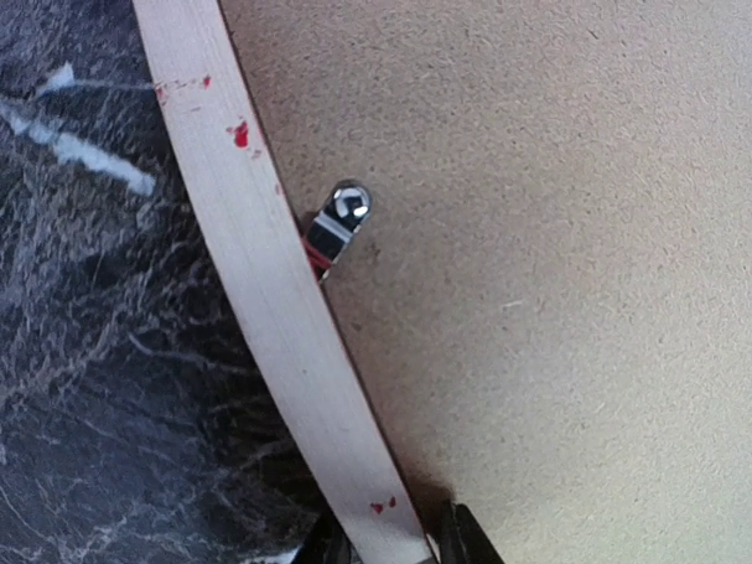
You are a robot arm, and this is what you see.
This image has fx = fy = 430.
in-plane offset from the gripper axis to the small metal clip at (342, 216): 11 millimeters to the left, 68 millimeters up
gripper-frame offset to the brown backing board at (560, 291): 37 millimeters to the right, 52 millimeters up, 20 millimeters forward
